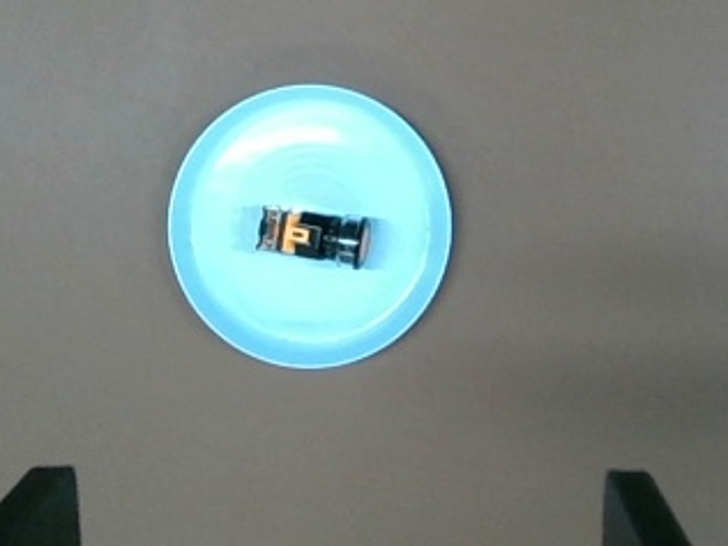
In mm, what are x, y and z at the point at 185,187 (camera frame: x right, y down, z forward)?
(-118, -58, 597)

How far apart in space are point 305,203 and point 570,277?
18.4cm

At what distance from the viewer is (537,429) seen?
0.609 metres

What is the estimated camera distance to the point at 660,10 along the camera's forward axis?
1.886 feet

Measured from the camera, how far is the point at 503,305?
602 mm

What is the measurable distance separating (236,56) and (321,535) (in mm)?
330

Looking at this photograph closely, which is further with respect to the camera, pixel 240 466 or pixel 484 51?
pixel 240 466

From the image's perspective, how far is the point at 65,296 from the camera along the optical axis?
62.3 centimetres

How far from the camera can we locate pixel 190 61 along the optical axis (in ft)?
1.970

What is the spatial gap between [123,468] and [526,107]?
36.8 centimetres

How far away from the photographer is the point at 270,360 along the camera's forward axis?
59.6 cm

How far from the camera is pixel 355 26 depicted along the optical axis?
0.590m

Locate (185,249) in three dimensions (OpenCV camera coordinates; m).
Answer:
(-0.119, -0.016, 0.602)

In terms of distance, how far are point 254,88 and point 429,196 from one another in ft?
0.459

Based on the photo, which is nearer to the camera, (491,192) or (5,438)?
(491,192)

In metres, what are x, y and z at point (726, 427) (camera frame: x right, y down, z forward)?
(0.243, 0.102, 0.600)

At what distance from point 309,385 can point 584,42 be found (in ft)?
0.970

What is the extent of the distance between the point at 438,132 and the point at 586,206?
11.0 centimetres

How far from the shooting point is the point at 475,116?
0.591 meters

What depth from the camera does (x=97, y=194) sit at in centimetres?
61.4

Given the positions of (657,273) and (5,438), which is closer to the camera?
(657,273)
